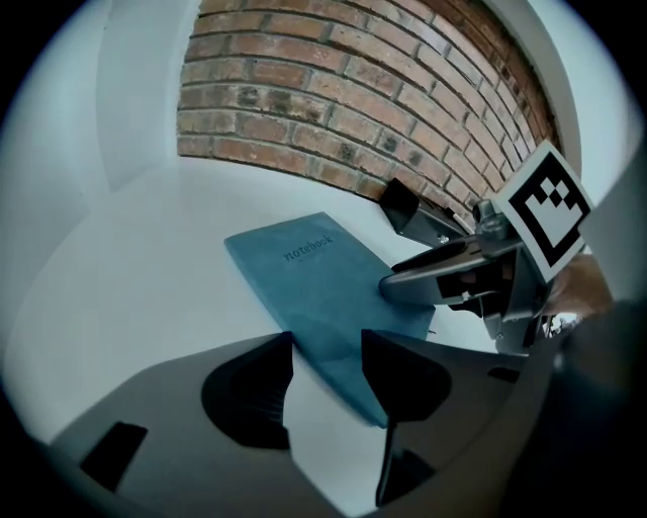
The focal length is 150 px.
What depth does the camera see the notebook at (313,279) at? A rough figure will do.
I'd estimate 0.13 metres.
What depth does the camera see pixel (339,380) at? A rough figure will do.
I'd estimate 0.09 metres.
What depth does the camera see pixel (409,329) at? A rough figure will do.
I'd estimate 0.12 metres.
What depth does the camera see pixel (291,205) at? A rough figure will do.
I'd estimate 0.23 metres.
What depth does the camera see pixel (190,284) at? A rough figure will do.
I'd estimate 0.10 metres.
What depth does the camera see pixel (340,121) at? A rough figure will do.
I'd estimate 0.26 metres.
